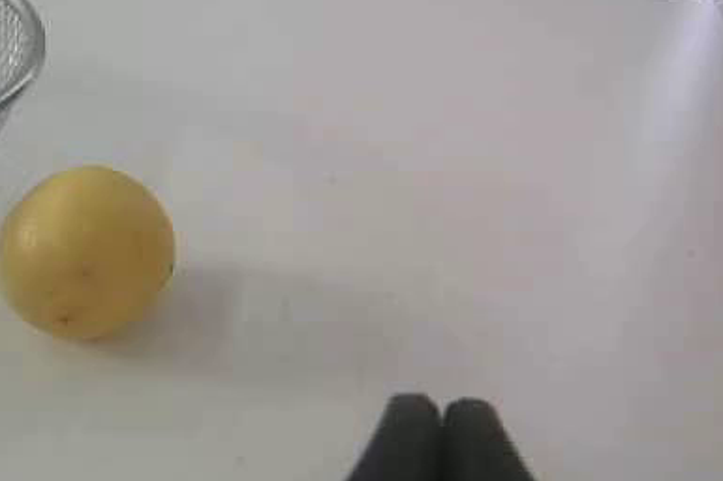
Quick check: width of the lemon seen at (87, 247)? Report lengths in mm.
approx. 60 millimeters
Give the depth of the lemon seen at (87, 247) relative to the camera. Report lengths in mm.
approx. 312 millimeters
